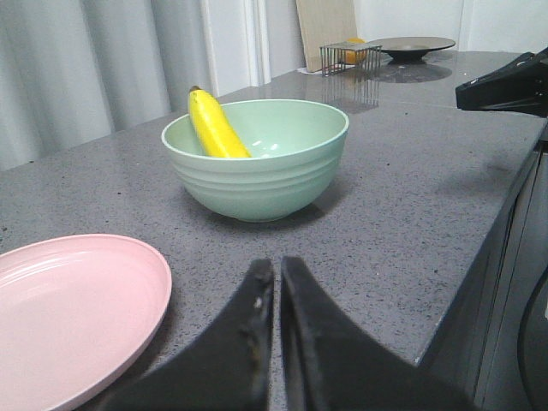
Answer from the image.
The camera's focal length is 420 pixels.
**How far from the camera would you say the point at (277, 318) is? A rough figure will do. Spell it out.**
Ten centimetres.

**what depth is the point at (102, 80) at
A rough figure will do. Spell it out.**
Seventy-five centimetres.

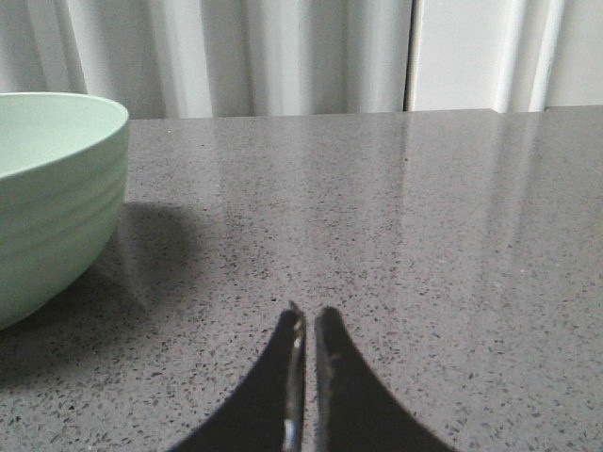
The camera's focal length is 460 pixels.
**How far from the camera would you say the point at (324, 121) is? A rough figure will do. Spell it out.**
Sixty-two centimetres.

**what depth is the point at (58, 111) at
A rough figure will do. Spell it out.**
Thirty-one centimetres.

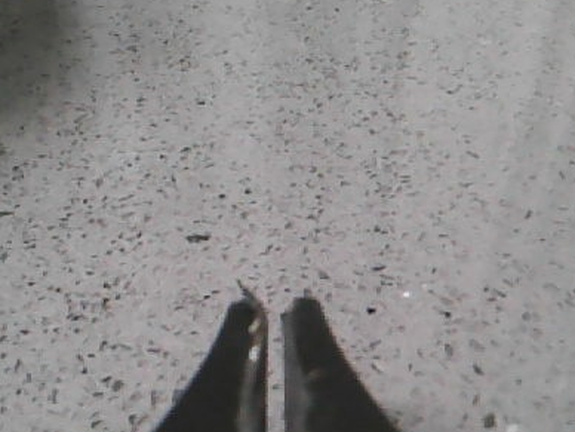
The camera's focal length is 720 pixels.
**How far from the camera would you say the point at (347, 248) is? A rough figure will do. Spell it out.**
Nineteen centimetres.

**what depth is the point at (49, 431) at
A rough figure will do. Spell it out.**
Fifteen centimetres.

